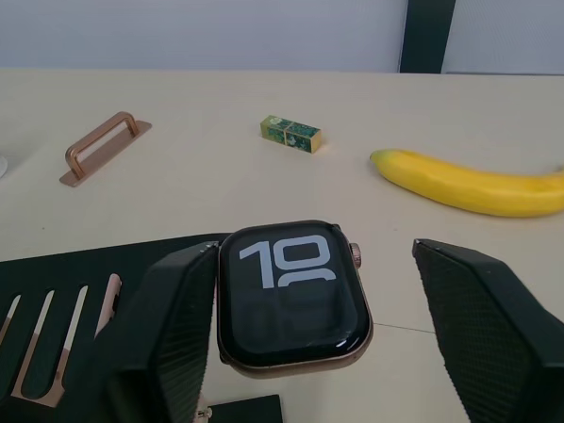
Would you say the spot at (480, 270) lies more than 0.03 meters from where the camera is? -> yep
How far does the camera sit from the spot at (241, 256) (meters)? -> The camera is 0.105 meters from the spot at (241, 256).
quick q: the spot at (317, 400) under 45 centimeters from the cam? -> yep
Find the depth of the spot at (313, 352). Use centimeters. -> Looks like 8.5 centimeters.
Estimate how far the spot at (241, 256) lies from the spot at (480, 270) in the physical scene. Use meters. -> I'd say 0.060 meters.
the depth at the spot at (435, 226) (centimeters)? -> Maybe 33.0 centimeters.
